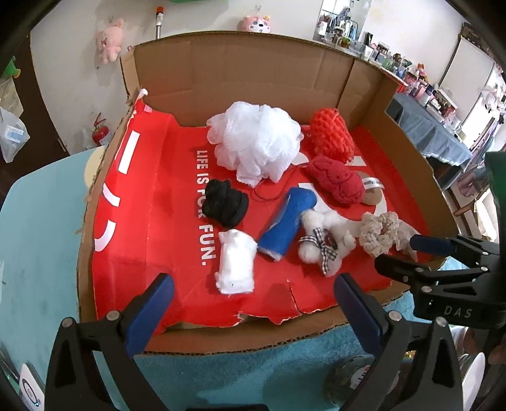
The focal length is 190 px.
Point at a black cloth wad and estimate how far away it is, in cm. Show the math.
Position in the image: (224, 202)
Edges: (204, 191), (245, 215)
Size in pixels = √((245 − 204)² + (215 − 191)²) = 48 px
Real size ≈ 3.9 cm
Distance = focal length × real size ÷ size in pixels = 190 × 3.9 ÷ 48 = 15.4 cm
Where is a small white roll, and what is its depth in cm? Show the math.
Position in the image: (236, 260)
Edges: (234, 294), (238, 230)
Size in pixels = √((238 − 234)² + (294 − 230)²) = 64 px
Real size ≈ 4.8 cm
Distance = focal length × real size ÷ size in pixels = 190 × 4.8 ÷ 64 = 14.2 cm
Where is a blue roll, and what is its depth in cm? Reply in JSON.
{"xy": [287, 221], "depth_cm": 16.6}
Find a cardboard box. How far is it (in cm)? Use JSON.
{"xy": [240, 79], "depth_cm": 19.6}
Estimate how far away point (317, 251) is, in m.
0.151
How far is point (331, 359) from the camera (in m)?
0.130
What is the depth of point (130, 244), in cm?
13.4
